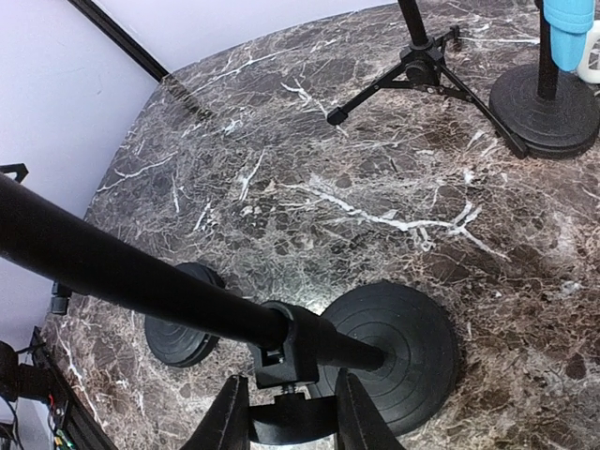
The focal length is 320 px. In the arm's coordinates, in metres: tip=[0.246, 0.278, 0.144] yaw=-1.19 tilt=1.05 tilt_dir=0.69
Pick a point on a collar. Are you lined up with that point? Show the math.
Collar: at (302, 352)
Going straight down, the gripper lands at: (292, 388)
Offset right in the picture ~ 0.008 m
Offset up in the picture ~ 0.011 m
Picture right, in the arm's axes = (cos(yaw), sin(yaw)) = (cos(-1.19), sin(-1.19)) = (0.372, -0.928)
Picture up, in the arm's axes = (-sin(yaw), cos(yaw)) = (0.928, 0.372)
Move = offset right * picture right + offset up * picture up = 0.008 * (0.372, -0.928) + 0.011 * (0.928, 0.372) = (0.013, -0.003) m
New position = tip + move = (0.246, 0.278) + (0.013, -0.003) = (0.259, 0.275) m
Length of the move = sqrt(0.013**2 + (-0.003)**2) = 0.013 m
Lined up (within 0.02 m)? 0.013 < 0.02, so yes
